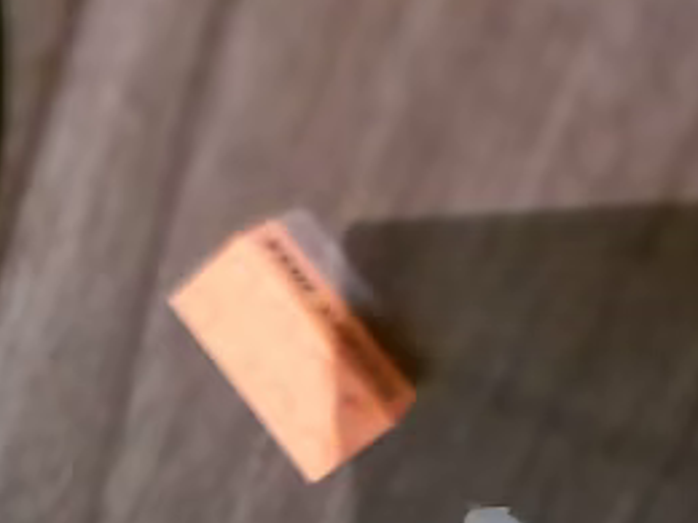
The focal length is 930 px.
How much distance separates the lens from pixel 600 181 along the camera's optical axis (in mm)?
123

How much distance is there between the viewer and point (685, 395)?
0.125 meters

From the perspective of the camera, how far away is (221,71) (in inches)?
5.55

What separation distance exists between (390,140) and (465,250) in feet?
0.063

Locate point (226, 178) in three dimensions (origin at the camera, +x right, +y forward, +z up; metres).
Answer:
(-0.019, 0.145, 0.013)

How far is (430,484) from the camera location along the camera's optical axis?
0.469ft

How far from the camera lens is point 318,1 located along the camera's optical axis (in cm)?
13.2

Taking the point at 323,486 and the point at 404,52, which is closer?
the point at 404,52

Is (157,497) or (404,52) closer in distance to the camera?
(404,52)

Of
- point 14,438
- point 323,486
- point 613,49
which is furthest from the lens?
point 14,438

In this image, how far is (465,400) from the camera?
138 millimetres

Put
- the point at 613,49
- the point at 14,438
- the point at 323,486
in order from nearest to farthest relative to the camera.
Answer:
the point at 613,49 < the point at 323,486 < the point at 14,438

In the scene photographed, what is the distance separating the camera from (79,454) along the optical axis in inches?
6.68

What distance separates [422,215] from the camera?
134 millimetres

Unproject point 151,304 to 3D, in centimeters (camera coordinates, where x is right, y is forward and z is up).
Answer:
(-3.3, 15.6, -0.7)

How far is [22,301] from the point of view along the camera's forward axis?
0.167 meters

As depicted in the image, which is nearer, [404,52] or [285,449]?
[404,52]

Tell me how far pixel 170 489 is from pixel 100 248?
43 mm

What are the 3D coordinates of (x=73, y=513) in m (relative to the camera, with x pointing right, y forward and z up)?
(-0.050, 0.173, -0.046)

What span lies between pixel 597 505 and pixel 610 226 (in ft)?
0.131

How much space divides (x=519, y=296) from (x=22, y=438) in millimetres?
99
